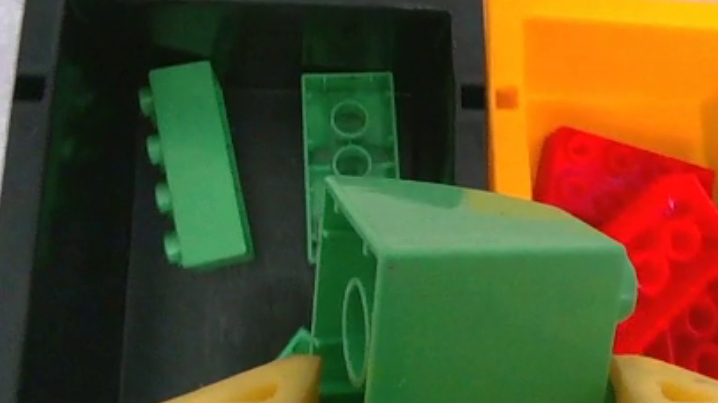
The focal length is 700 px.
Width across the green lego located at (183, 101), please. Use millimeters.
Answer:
21mm.
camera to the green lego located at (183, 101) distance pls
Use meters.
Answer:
0.219m.
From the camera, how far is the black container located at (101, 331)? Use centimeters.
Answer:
20.9cm.
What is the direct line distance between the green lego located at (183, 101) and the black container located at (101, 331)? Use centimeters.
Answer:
7.4cm.
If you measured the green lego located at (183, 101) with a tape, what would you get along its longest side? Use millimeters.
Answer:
64mm.
